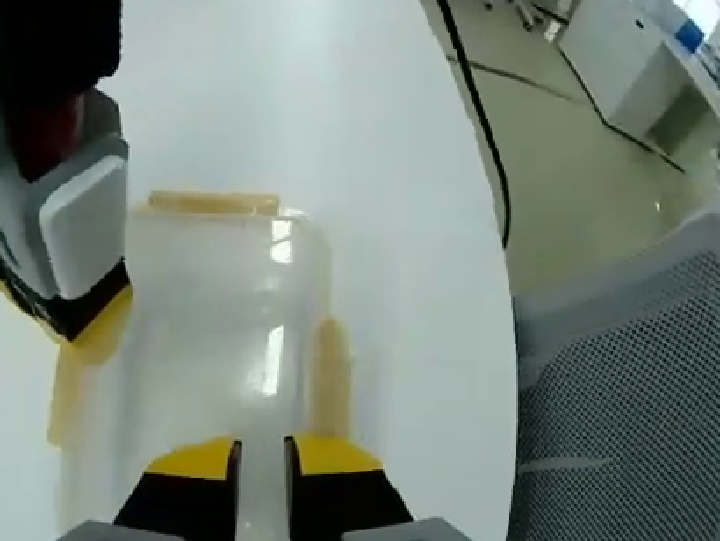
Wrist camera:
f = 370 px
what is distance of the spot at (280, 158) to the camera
262mm
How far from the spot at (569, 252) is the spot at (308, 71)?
1334mm
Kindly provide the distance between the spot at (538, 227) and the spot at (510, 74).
971mm
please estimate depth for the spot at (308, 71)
309mm
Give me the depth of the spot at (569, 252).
1303mm
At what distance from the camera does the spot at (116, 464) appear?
160mm
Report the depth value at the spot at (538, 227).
1305mm
